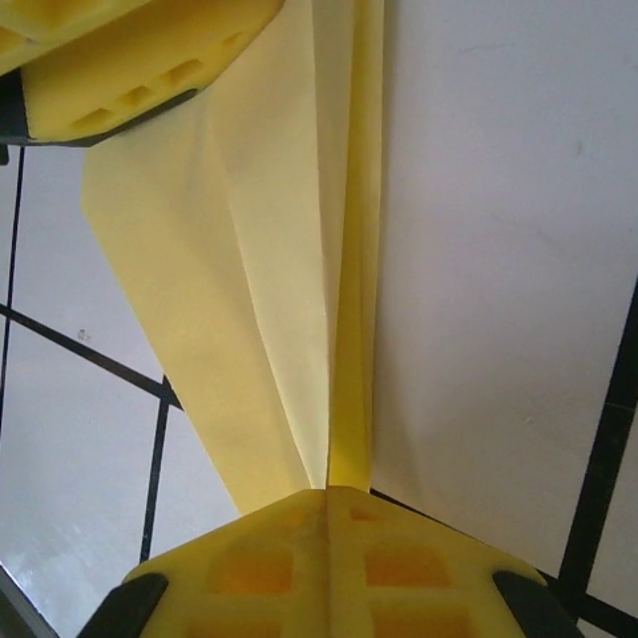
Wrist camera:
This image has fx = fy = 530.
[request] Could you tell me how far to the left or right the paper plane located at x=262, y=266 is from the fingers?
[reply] left: 13 millimetres
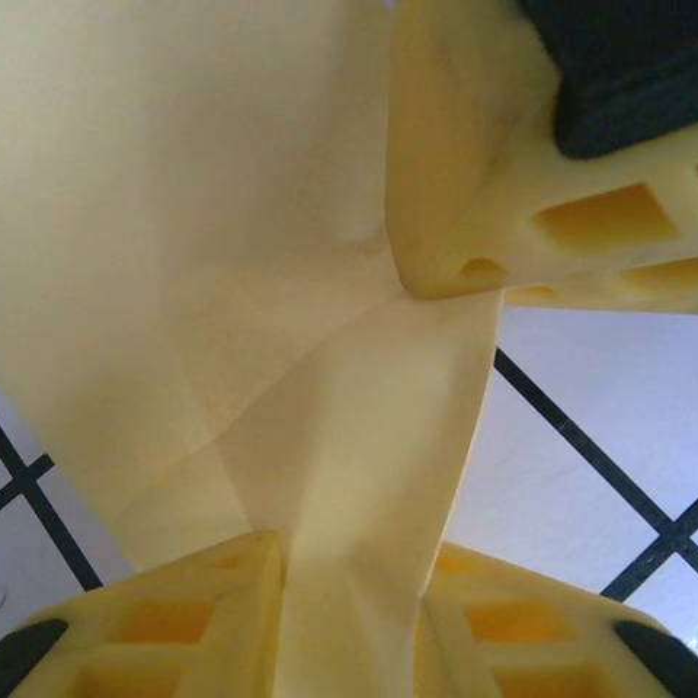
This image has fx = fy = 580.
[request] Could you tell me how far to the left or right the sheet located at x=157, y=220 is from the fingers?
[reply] left: 44 millimetres
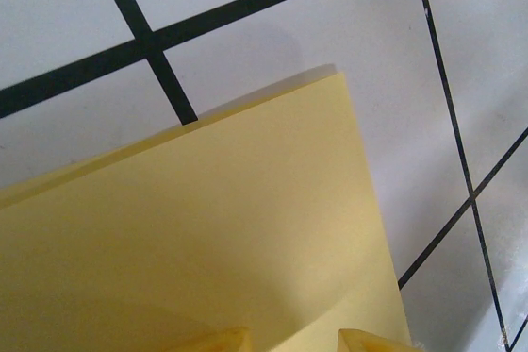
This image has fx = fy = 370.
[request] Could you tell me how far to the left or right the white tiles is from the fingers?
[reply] left: 6 millimetres
